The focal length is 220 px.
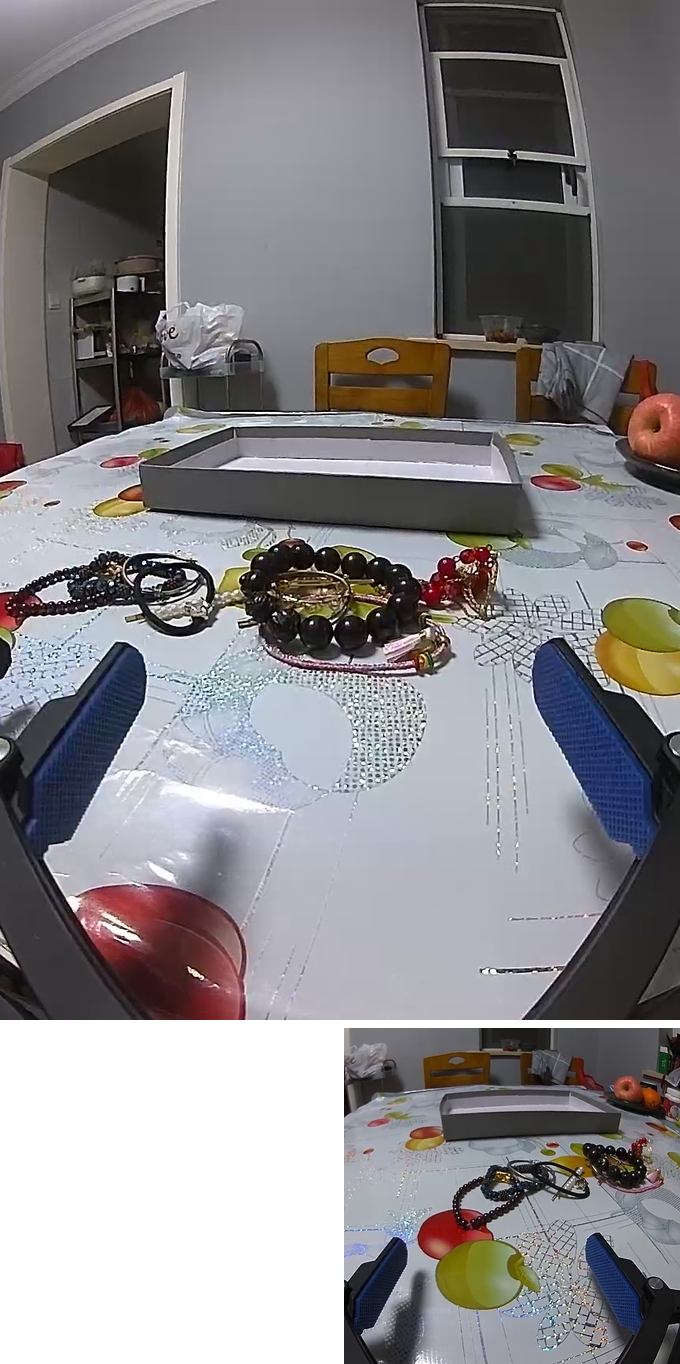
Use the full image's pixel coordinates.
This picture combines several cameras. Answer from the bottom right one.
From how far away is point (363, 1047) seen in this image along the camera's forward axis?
0.829 metres

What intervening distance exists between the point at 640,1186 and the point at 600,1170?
0.174 feet

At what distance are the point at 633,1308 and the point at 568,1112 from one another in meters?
0.289

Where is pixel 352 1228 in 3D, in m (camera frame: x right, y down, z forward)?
(-0.128, 0.029, 0.144)

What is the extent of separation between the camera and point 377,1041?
981mm

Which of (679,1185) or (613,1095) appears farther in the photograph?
(613,1095)

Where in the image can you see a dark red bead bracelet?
[477,1210]

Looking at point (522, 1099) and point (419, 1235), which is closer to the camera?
point (419, 1235)

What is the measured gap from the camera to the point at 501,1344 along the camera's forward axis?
3.56 inches

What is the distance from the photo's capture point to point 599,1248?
0.102 metres

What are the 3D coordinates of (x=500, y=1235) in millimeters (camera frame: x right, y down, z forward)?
(-8, 28, 153)

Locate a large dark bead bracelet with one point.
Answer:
[619,1162]

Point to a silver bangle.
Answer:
[543, 1172]

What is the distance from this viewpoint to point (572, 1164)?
0.245m

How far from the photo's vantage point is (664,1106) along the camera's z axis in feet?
1.660

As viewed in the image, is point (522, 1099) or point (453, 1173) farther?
point (522, 1099)

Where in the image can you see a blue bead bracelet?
[507,1187]

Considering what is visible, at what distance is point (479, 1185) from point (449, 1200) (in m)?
0.033

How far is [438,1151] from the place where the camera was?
260 mm

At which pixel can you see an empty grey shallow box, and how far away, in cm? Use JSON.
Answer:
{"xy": [528, 1119], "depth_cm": 29.4}

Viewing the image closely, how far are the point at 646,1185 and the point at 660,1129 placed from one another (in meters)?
0.307

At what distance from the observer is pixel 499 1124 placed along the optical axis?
0.289m

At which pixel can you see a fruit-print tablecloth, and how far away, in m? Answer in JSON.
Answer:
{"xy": [353, 1226], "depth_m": 0.145}
